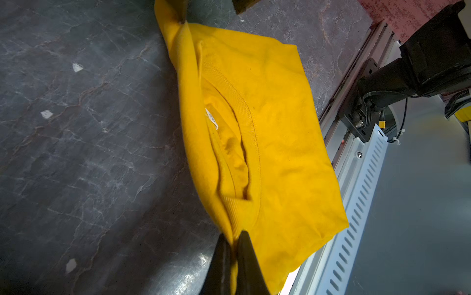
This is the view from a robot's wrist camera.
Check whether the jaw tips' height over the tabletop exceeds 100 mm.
no
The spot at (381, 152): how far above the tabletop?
0 mm
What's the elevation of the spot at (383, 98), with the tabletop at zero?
38 mm
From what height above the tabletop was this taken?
177 mm
